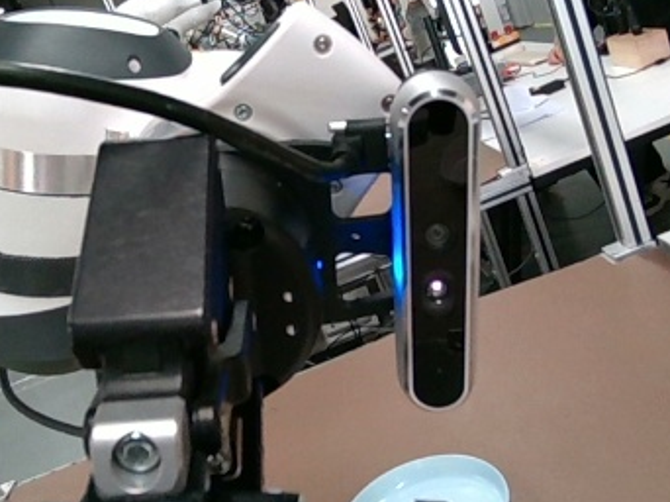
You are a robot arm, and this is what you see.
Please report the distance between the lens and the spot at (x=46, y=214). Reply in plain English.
It's roughly 242 mm from the lens.

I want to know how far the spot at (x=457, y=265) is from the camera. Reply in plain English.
Maybe 196 mm.

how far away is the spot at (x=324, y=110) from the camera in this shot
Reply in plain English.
Approximately 229 mm.

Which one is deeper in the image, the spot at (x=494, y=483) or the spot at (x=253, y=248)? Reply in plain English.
The farther one is the spot at (x=494, y=483).

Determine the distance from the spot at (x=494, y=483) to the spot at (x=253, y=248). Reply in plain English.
Just about 665 mm.

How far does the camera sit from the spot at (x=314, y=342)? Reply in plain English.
211 mm, roughly.

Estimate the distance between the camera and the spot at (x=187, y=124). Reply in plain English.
About 171 mm from the camera.

